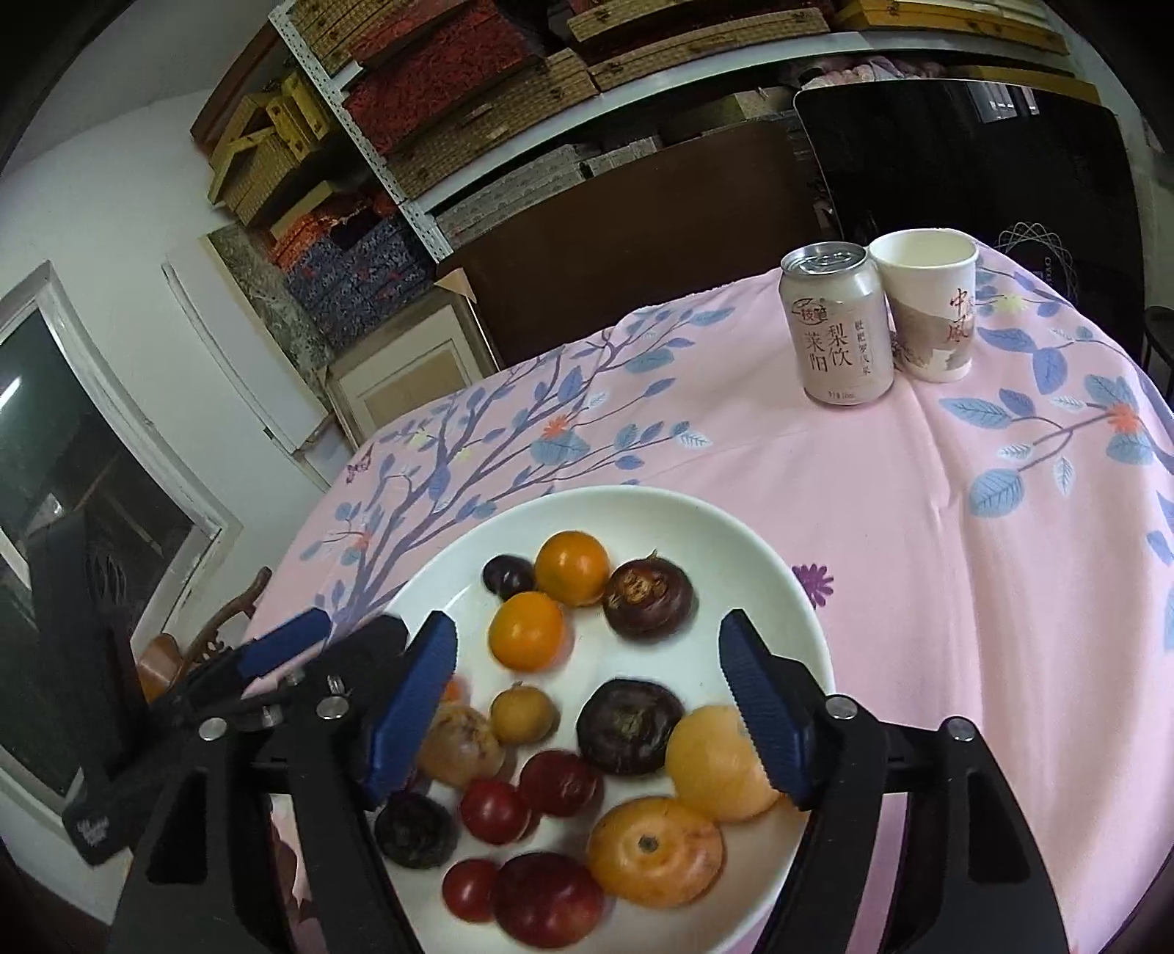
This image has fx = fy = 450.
Q: is the dark purple-brown fruit near (650, 594) thinner than 2 centimetres across
[A] No
[B] Yes
A: [A]
Q: For this image, determine the depth of the dark purple-brown fruit near (650, 594).
[A] 19.3 centimetres
[B] 28.9 centimetres
A: [A]
Q: what depth is the paper cup at
[A] 16.7 centimetres
[B] 30.2 centimetres
A: [A]
